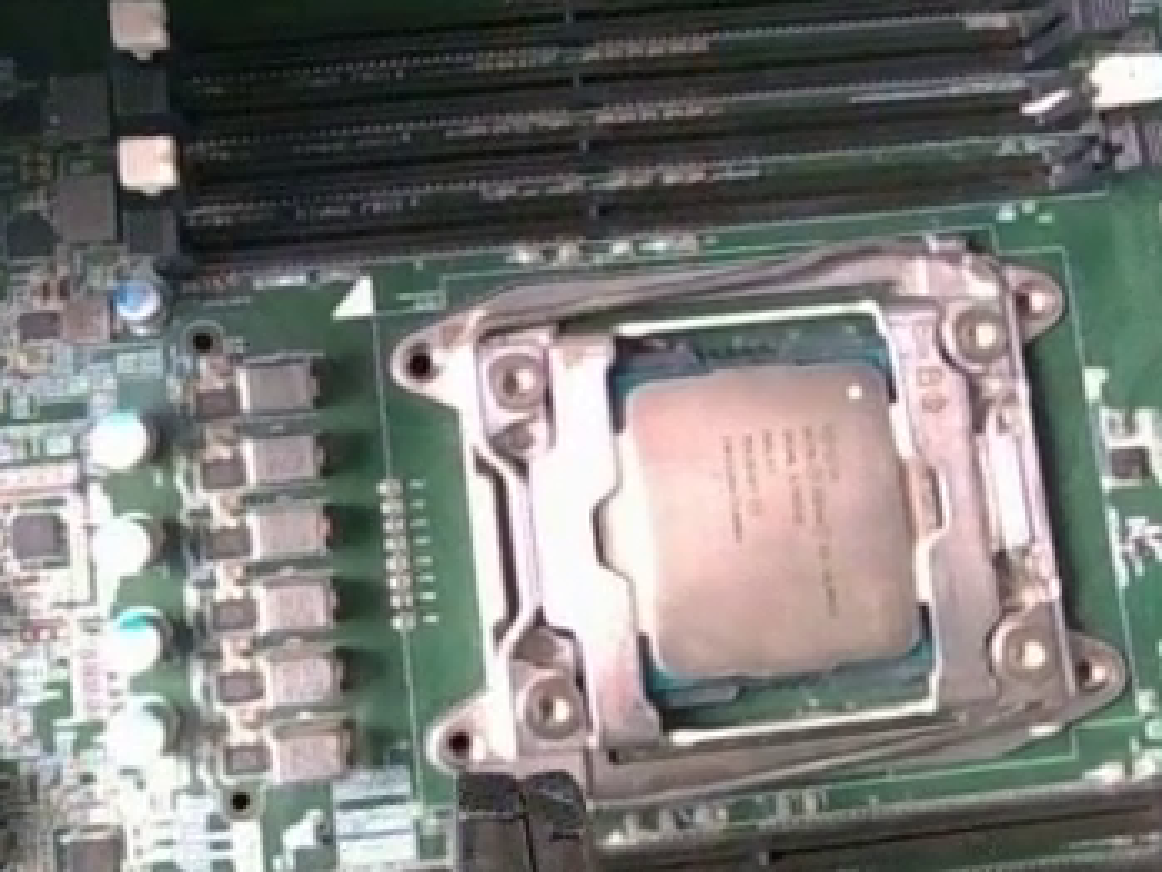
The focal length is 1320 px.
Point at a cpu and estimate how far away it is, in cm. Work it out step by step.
Location: (777, 517)
Edges: (733, 366), (777, 676)
Span in pixels = √((777 - 733)² + (676 - 366)²) = 313 px
Actual span ≈ 4.4 cm
Depth = focal length · actual span / span in pixels = 1320 · 4.4 / 313 = 18.6 cm
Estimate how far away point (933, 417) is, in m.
0.191
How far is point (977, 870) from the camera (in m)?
0.185
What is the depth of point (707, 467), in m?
0.188
